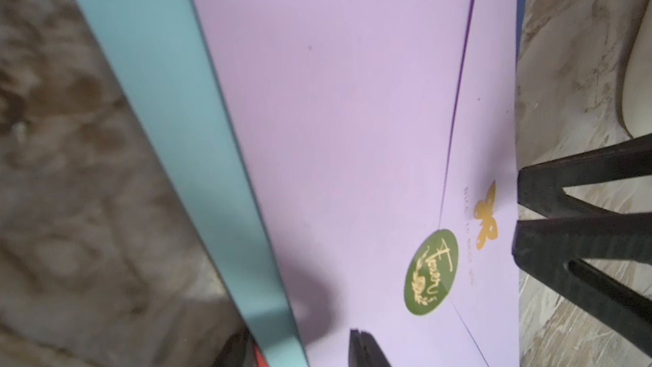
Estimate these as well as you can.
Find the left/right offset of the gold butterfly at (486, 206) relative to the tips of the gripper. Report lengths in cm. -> Roughly 7.5 cm to the right.
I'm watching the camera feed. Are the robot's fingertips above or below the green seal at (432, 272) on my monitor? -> In the photo, the robot's fingertips are below the green seal at (432, 272).
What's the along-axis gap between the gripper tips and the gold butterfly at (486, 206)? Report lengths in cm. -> I'd say 5.3 cm.
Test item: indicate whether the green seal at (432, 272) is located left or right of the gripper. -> Right, I think.
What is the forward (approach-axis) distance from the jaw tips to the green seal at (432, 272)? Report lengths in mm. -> I'd say 32 mm.
